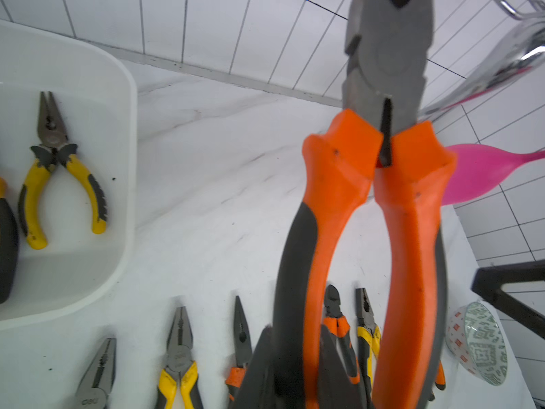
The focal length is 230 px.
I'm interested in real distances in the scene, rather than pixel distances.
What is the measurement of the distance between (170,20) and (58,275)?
0.321 meters

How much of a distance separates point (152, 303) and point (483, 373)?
527mm

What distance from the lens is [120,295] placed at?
0.244 meters

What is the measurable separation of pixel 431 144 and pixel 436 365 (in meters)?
0.057

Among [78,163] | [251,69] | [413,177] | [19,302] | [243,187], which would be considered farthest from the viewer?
[251,69]

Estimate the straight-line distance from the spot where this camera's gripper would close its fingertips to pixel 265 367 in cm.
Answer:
2.6

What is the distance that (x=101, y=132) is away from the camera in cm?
28.8

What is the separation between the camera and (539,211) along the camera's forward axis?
46.9 centimetres

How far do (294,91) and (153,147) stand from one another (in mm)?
306

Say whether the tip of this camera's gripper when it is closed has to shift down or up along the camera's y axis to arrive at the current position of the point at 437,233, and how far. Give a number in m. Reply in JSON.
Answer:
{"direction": "up", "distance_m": 0.043}

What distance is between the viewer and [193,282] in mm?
273

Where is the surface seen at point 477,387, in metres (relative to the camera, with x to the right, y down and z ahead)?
(0.386, 0.323, 0.398)

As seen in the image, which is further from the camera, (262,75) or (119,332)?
(262,75)

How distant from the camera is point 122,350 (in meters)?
0.231

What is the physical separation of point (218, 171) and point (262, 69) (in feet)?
0.715

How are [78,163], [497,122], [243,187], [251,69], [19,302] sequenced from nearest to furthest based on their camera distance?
[19,302] < [78,163] < [243,187] < [251,69] < [497,122]

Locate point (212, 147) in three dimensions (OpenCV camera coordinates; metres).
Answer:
(-0.085, -0.077, 0.341)

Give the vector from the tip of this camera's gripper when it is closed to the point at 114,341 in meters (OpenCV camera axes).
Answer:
(-0.152, 0.067, 0.128)

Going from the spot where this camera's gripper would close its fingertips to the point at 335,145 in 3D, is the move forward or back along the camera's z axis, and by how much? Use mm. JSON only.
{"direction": "back", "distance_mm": 37}

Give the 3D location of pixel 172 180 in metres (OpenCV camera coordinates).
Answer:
(-0.124, -0.028, 0.302)

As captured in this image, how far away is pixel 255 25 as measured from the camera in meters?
0.356

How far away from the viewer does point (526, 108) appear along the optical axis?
1.576ft

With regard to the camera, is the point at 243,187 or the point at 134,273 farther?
the point at 243,187

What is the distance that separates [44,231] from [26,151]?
8.2cm

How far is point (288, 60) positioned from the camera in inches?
16.53

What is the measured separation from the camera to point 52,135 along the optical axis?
25.6 centimetres

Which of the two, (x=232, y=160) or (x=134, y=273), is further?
(x=232, y=160)
